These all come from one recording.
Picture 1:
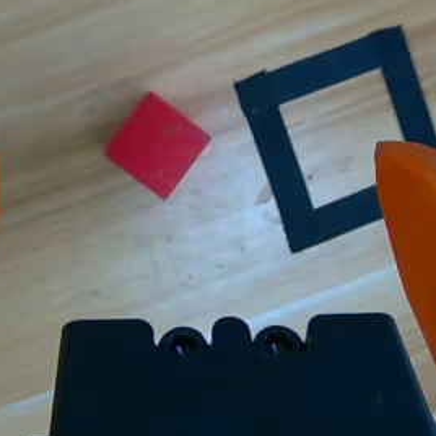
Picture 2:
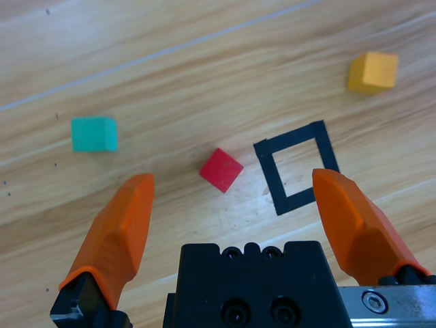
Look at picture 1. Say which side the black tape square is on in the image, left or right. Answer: right
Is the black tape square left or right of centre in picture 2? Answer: right
